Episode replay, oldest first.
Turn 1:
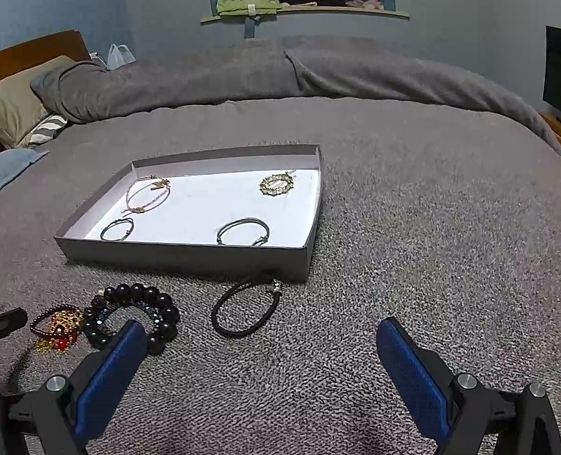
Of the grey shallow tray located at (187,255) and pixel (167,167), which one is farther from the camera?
pixel (167,167)

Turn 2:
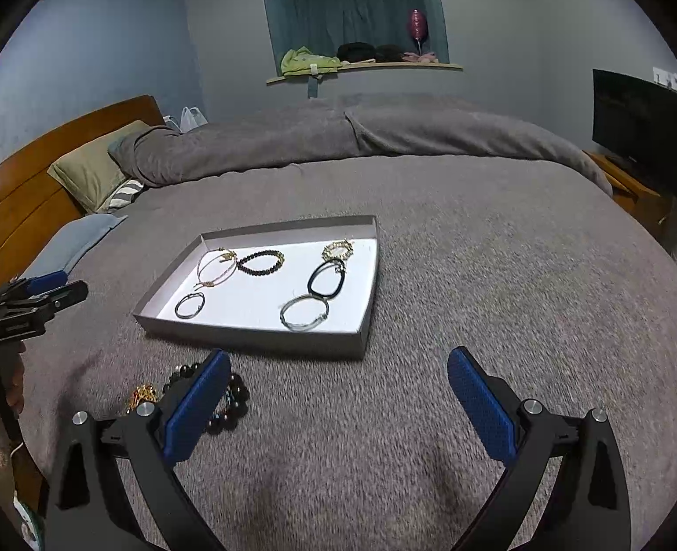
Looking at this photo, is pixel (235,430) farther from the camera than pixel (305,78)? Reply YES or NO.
NO

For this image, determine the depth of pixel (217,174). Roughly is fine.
81 cm

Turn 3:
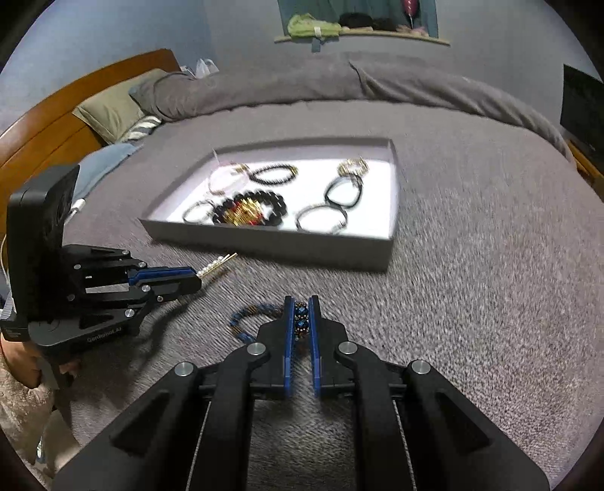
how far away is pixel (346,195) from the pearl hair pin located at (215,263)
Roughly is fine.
15 cm

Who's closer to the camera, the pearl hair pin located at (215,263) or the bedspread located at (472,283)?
the bedspread

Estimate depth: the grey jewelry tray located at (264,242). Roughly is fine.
19 cm

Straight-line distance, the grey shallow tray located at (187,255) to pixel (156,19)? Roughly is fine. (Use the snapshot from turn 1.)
258 cm

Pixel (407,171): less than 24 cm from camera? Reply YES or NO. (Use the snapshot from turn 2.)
NO

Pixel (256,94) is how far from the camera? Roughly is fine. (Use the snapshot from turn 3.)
67 cm

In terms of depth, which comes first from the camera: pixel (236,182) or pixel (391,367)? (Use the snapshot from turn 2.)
pixel (391,367)

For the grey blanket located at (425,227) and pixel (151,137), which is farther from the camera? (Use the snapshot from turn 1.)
pixel (151,137)

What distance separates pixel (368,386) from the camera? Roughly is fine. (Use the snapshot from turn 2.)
20 cm

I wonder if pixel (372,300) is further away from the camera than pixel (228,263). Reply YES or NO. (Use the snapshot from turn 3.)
NO

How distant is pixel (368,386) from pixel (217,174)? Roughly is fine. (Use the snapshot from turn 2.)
86 cm

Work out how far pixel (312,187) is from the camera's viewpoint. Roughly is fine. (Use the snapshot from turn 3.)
27 cm

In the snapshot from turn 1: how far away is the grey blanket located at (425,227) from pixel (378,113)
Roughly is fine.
39 cm

